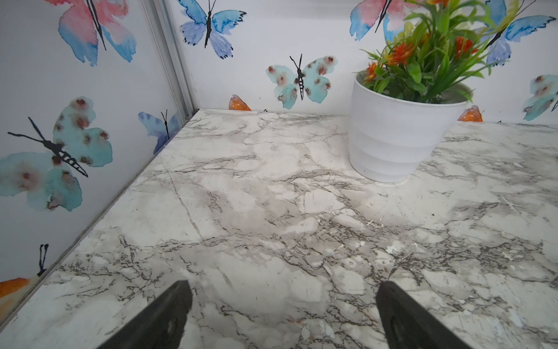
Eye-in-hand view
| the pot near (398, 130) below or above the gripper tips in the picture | above |
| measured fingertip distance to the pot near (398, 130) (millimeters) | 204 |
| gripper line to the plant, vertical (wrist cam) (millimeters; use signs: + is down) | -101 |
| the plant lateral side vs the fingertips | right |
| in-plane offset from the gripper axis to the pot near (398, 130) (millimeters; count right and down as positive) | (130, -34) |
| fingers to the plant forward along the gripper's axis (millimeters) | 157 |
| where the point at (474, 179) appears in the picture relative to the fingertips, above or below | above |
